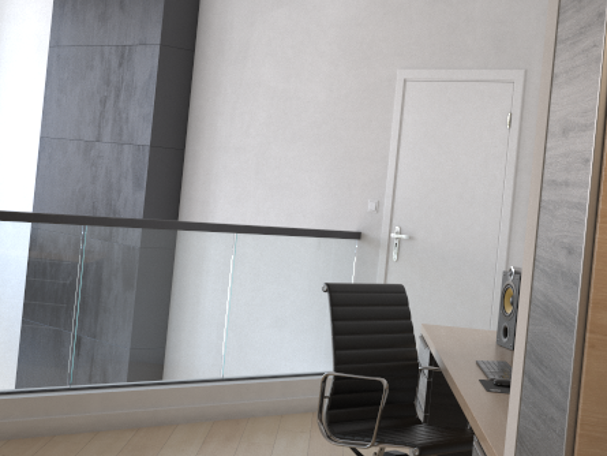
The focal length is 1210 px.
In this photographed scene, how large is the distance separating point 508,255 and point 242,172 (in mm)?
2392

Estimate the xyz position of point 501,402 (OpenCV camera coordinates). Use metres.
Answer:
(0.63, 0.55, 3.85)

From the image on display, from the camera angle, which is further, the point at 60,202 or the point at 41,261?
the point at 60,202

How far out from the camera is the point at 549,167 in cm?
266

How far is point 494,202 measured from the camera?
6873mm

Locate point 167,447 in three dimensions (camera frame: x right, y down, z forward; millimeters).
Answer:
(-676, 1088, 6109)

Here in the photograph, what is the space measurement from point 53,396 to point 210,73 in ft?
11.0

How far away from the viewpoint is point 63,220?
20.2ft

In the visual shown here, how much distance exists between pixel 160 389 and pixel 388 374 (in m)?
2.01

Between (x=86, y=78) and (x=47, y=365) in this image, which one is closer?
(x=47, y=365)

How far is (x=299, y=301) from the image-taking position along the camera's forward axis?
24.1 feet

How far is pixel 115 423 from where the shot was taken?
21.0 feet

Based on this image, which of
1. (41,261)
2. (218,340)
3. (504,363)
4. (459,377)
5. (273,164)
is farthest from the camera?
(273,164)

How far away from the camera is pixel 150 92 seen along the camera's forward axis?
8.78 metres

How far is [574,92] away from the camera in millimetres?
2429

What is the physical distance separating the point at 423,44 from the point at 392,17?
33cm

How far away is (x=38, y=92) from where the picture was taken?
1050 cm

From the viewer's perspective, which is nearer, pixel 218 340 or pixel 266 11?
pixel 218 340

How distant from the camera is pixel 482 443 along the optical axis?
334 cm

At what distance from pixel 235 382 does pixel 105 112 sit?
3.03m

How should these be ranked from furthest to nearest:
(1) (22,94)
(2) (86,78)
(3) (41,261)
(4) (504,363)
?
(1) (22,94), (2) (86,78), (3) (41,261), (4) (504,363)

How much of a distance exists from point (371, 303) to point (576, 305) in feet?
8.96

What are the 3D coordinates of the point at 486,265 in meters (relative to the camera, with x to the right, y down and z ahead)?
(1.05, 0.21, 6.90)
